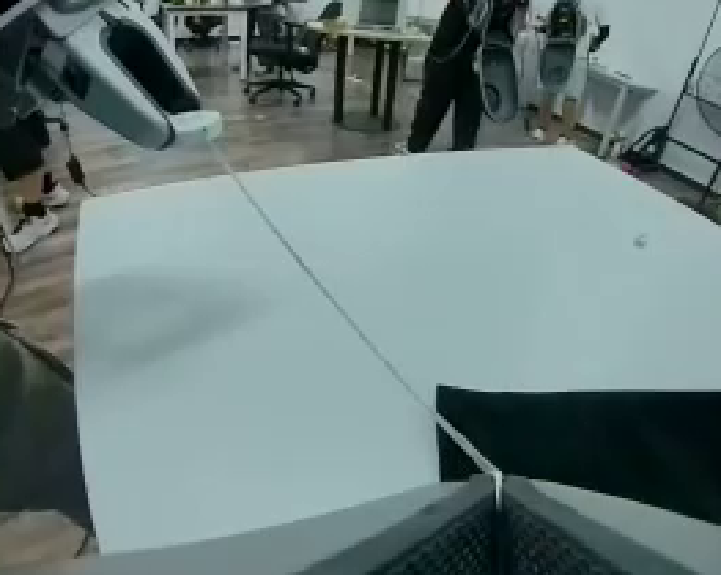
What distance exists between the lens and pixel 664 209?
0.674m

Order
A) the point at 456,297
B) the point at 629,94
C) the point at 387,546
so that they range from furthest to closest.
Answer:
1. the point at 629,94
2. the point at 456,297
3. the point at 387,546

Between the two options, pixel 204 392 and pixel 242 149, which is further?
pixel 242 149

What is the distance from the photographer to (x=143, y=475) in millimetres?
269

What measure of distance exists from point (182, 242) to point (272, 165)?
2296mm

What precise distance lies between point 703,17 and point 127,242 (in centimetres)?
434.0

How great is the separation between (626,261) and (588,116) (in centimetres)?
419.8

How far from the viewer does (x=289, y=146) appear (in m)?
2.901

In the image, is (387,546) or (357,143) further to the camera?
(357,143)

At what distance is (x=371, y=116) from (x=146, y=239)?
11.312 feet

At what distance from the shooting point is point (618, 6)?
3.077m

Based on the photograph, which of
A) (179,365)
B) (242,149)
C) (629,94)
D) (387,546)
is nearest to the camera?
(387,546)

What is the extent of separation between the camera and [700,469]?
0.778 ft

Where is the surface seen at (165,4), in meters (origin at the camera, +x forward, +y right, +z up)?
(4.244, -2.374, 3.081)

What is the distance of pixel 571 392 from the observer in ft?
1.006

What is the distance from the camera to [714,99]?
2.312 m

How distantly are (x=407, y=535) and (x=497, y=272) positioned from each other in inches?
16.43

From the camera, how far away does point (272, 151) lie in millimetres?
2820

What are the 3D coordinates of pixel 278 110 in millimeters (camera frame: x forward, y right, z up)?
(3568, -762, 1505)

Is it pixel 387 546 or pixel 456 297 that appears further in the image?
pixel 456 297

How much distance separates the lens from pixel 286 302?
0.411 metres

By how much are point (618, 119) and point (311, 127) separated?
289.5 cm

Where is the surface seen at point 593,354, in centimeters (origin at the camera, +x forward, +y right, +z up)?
(35.7, 22.2, -6.8)
